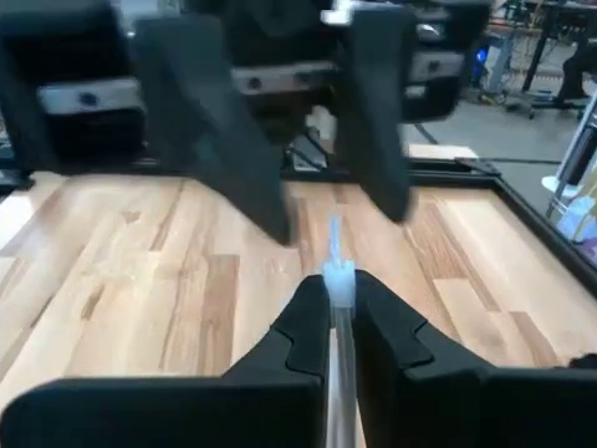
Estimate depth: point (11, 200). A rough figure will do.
53 cm from the camera.

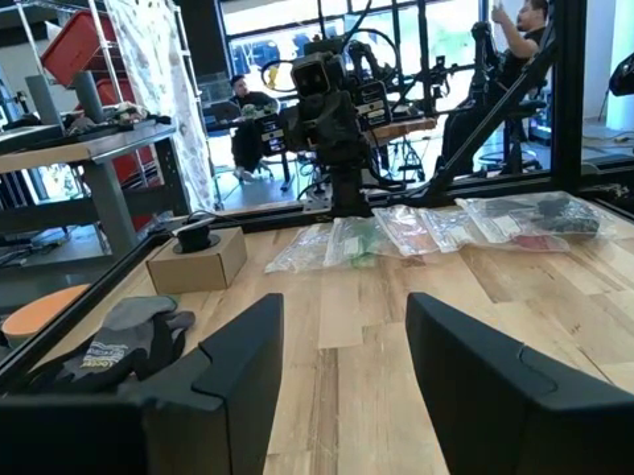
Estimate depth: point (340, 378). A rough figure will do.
34 cm from the camera.

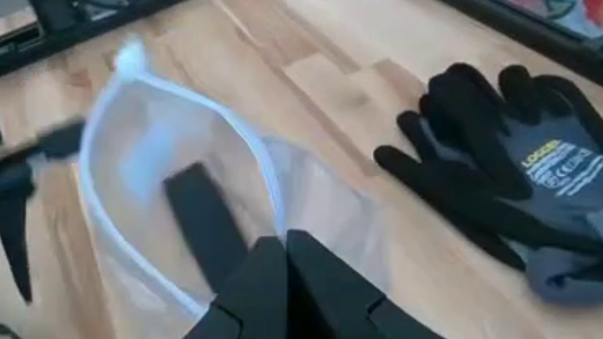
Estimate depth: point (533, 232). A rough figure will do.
33 cm from the camera.

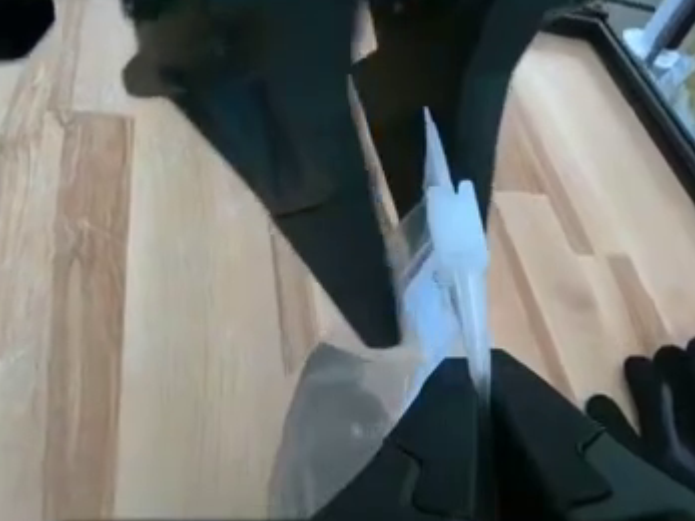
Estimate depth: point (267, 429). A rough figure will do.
28 cm from the camera.

